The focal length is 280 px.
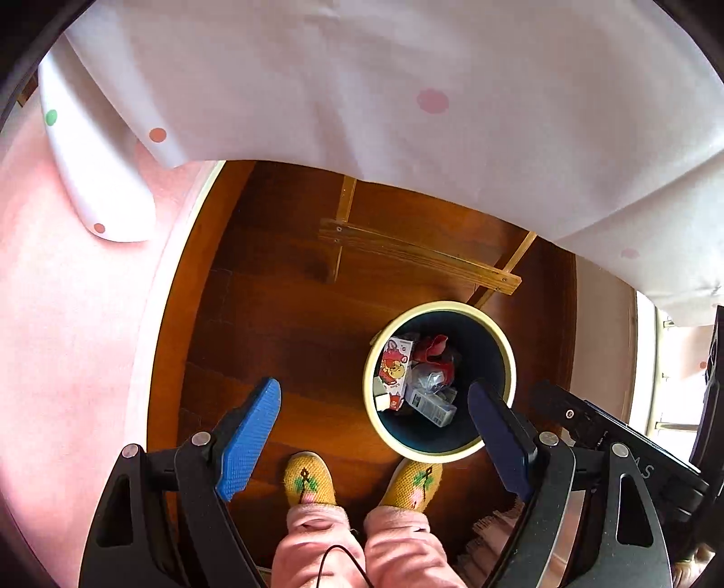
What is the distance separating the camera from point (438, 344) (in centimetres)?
52.9

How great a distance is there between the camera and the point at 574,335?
2.380 ft

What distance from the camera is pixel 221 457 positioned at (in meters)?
0.062

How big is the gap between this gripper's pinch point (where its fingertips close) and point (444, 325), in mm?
394

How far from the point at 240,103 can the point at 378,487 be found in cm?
76.9

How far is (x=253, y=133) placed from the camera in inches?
4.42

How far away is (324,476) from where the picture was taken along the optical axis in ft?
1.860

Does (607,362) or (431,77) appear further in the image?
(607,362)

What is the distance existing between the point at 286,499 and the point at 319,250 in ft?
2.182

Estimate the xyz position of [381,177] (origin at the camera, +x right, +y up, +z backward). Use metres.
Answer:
(0.004, 0.070, -0.135)

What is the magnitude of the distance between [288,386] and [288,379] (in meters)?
0.019

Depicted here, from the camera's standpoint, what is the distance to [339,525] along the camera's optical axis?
17.18 inches

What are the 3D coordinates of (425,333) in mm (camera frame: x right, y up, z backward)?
(103, -46, -548)

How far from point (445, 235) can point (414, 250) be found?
28.6cm

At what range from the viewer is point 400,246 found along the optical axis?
53.6cm

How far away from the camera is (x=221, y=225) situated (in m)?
0.499

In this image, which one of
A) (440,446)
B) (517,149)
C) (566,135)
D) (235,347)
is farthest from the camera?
(235,347)

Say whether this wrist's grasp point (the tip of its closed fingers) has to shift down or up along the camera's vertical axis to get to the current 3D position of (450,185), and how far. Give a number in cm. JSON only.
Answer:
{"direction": "up", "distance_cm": 9.7}

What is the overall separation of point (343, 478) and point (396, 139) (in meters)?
0.719

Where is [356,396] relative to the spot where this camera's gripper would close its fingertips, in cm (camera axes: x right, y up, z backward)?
(-4.1, -17.5, -52.5)

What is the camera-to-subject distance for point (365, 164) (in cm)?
12.6

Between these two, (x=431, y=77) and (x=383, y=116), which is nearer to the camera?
(x=431, y=77)

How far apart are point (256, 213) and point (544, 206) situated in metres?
0.751

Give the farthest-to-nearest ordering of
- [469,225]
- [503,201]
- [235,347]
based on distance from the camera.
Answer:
[469,225] → [235,347] → [503,201]

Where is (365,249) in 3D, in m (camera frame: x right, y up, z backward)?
(-0.015, 0.121, -0.549)

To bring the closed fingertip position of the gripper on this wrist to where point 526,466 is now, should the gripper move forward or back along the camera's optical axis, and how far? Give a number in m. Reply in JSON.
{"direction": "back", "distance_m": 0.069}

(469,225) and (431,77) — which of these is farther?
(469,225)
